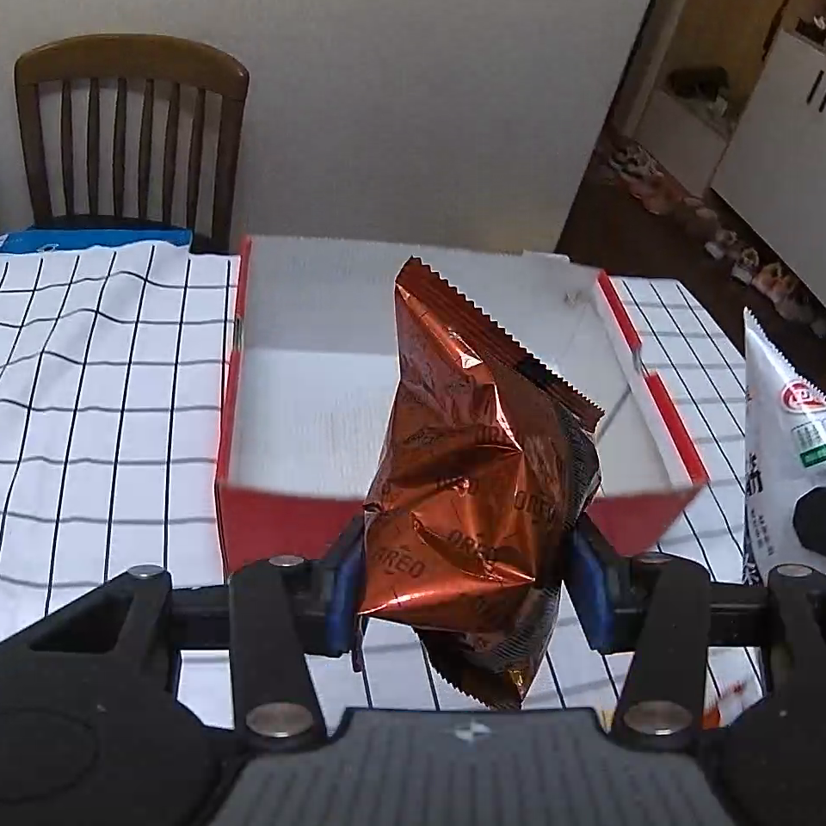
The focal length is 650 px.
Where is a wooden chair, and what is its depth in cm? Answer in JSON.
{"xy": [132, 129], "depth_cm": 97.0}
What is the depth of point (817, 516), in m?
0.154
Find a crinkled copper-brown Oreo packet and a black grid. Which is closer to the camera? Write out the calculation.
Crinkled copper-brown Oreo packet: at (477, 474), depth: about 12.7 cm
Black grid: at (3, 404), depth: about 37.1 cm
Comparison: 12.7 < 37.1
Answer: crinkled copper-brown Oreo packet
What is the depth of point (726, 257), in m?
2.412
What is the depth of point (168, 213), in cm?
105.9
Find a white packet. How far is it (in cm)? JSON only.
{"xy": [811, 448], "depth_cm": 16.6}
